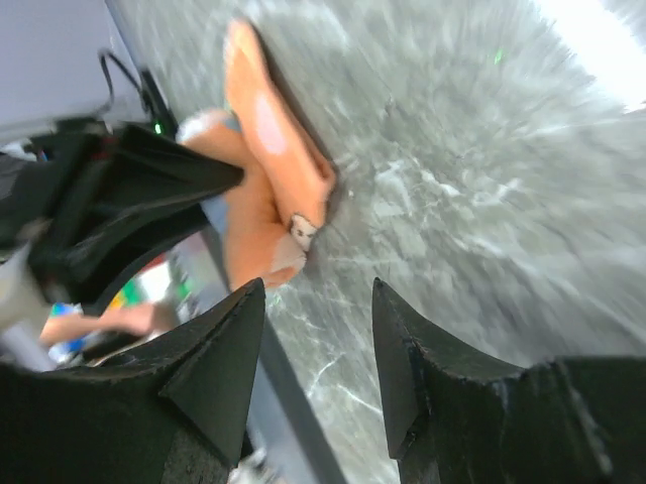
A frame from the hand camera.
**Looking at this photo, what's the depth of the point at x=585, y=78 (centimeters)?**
9.4

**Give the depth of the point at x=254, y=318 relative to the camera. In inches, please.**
5.2

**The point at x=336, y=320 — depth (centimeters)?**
26.9

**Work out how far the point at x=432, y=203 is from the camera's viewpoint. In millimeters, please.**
152

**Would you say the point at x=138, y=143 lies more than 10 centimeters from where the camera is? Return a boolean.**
True

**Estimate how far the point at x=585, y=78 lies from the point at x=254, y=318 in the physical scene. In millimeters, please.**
114

